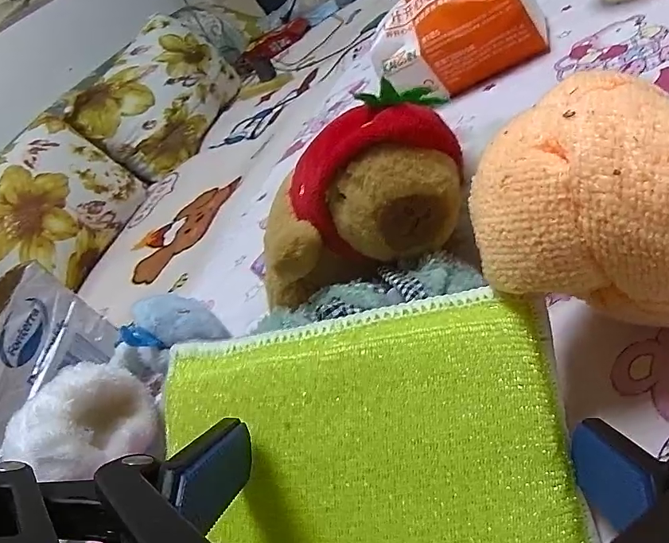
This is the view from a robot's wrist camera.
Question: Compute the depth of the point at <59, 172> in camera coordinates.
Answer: Roughly 1084mm from the viewpoint.

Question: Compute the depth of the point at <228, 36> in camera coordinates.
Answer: Roughly 1647mm from the viewpoint.

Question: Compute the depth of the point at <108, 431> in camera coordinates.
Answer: Roughly 237mm from the viewpoint.

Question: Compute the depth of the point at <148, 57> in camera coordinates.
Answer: Roughly 1336mm from the viewpoint.

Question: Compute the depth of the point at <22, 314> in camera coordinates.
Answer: Roughly 307mm from the viewpoint.

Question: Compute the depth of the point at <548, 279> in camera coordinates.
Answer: Roughly 124mm from the viewpoint.

